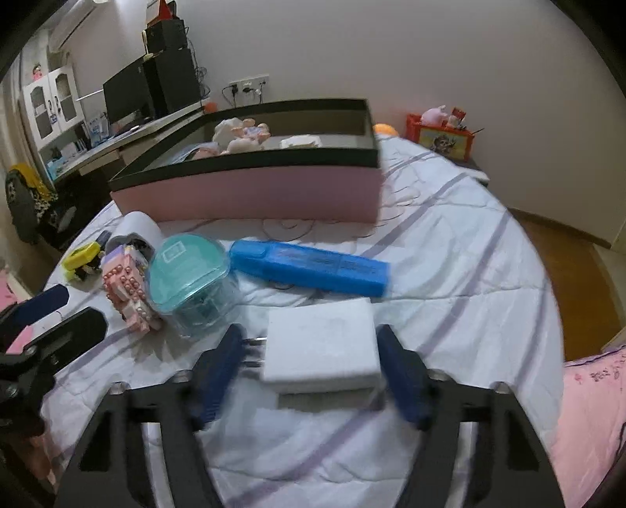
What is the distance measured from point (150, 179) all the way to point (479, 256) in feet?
0.922

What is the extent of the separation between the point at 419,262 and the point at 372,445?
0.111 m

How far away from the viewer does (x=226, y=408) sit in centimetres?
9.7

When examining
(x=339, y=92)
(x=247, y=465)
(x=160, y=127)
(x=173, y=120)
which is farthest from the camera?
(x=339, y=92)

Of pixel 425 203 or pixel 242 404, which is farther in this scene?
pixel 425 203

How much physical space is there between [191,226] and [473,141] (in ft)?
4.904

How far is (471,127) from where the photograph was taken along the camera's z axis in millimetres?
944

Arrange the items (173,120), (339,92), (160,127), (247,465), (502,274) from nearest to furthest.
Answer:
(247,465) → (502,274) → (160,127) → (173,120) → (339,92)

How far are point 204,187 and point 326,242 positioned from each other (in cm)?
11.0

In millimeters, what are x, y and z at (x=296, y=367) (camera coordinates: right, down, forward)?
(-5, 40, 91)

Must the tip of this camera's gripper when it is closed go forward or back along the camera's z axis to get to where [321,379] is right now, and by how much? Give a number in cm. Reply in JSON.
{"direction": "back", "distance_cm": 4.1}

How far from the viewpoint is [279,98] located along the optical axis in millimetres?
1075

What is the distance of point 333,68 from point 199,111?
745mm

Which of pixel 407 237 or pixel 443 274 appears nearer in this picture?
pixel 443 274

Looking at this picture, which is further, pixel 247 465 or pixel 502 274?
pixel 502 274

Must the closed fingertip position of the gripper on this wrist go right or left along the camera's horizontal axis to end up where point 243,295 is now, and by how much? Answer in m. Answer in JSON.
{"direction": "left", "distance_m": 0.040}

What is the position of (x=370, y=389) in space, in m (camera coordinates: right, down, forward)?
(0.028, 0.055, 0.098)

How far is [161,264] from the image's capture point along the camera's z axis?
0.130 meters

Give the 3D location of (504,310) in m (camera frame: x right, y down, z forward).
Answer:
(0.122, 0.026, 0.111)

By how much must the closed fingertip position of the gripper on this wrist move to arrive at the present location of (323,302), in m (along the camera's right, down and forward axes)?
(0.007, -0.017, 0.005)

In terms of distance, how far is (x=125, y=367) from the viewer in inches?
4.27

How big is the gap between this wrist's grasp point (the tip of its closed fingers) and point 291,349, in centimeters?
3.3

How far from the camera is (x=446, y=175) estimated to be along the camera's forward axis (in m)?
0.220

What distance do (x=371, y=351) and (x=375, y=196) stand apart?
11.1 cm

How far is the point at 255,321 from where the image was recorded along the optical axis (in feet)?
0.427

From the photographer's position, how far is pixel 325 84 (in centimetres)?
97.9

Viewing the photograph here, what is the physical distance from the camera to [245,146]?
22.6cm
